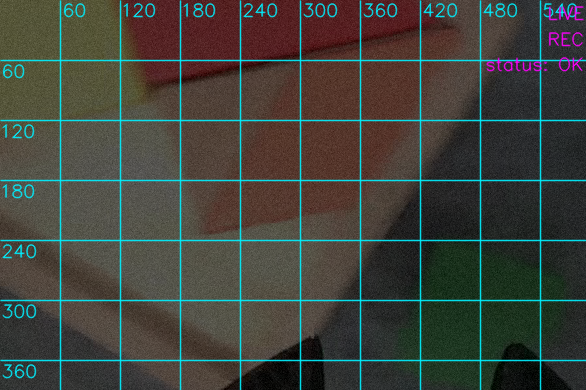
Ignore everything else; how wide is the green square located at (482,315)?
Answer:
3.5 cm.
